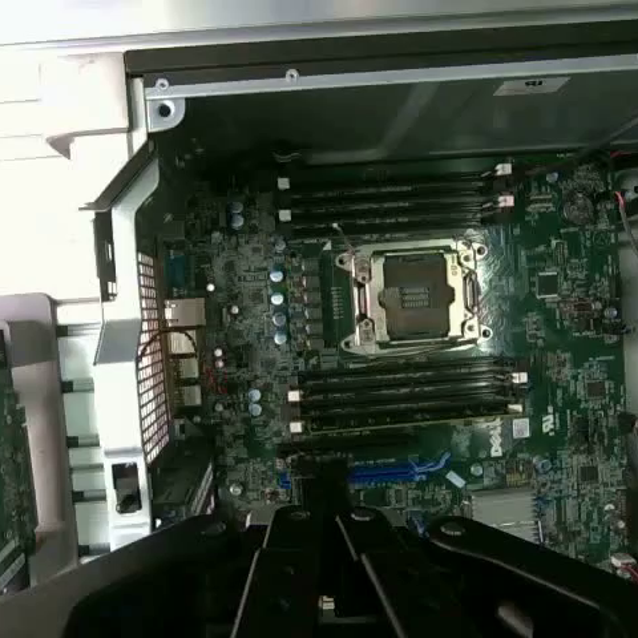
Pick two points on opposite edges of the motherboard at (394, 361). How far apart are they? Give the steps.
Actual size ~ 24.0 cm
Endpoints: (386, 165), (401, 517)
Size in the image = sqrt((401 - 386)**2 + (517 - 165)**2) = 352 px
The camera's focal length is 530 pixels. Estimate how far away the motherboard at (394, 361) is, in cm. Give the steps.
Depth = focal length * actual size / size in the image = 530 * 24.0 / 352 = 36.1 cm
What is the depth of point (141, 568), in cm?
8.9
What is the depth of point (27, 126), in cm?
36.4
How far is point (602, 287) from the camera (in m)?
0.357
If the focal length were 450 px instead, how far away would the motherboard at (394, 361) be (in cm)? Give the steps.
Depth = focal length * actual size / size in the image = 450 * 24.0 / 352 = 30.7 cm
